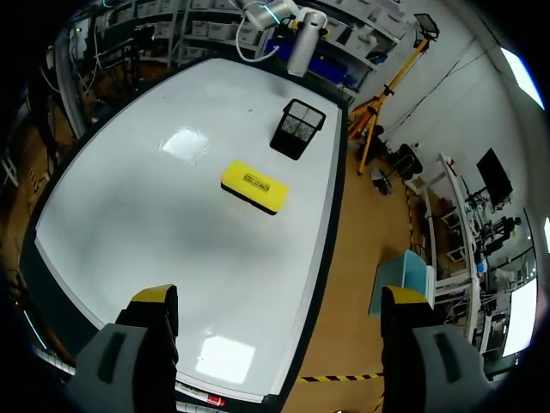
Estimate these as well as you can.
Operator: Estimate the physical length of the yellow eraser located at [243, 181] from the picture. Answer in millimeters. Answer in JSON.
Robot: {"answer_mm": 110}
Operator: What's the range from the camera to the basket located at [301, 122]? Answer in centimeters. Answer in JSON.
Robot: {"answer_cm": 30.1}
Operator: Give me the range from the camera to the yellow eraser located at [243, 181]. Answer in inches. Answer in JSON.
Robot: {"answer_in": 11.4}
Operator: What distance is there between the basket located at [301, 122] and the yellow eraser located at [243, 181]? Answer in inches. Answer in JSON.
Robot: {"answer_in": 5.9}
